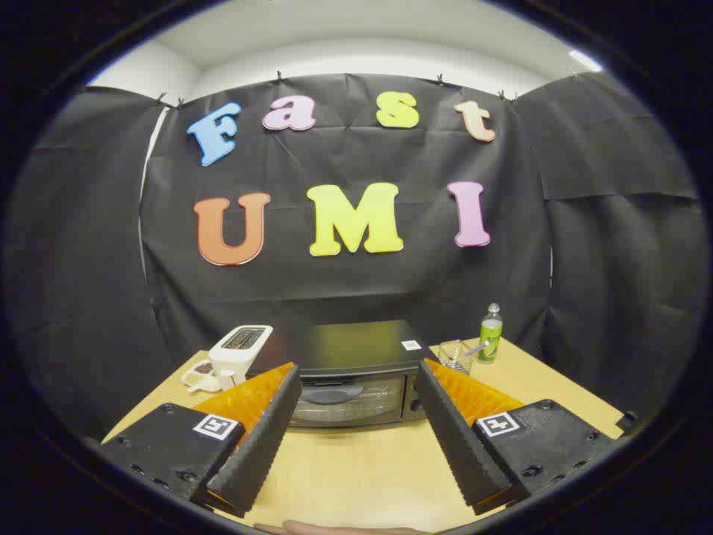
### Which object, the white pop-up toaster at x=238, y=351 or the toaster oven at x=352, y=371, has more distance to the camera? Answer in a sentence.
As for the white pop-up toaster at x=238, y=351 and the toaster oven at x=352, y=371, the farther away is the white pop-up toaster.

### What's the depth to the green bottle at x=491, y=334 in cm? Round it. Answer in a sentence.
The range from the camera to the green bottle at x=491, y=334 is 55 centimetres.

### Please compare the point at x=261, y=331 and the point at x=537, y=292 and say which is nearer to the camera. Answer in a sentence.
Between the point at x=261, y=331 and the point at x=537, y=292, the one closer to the camera is the point at x=261, y=331.

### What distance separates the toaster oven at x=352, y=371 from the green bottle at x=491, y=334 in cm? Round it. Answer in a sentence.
The distance of the toaster oven at x=352, y=371 from the green bottle at x=491, y=334 is about 43 centimetres.

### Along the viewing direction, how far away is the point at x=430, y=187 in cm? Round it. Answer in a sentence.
The image puts the point at x=430, y=187 at a depth of 87 centimetres.

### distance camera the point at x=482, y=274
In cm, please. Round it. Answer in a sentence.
The distance between the lens and the point at x=482, y=274 is 89 centimetres.

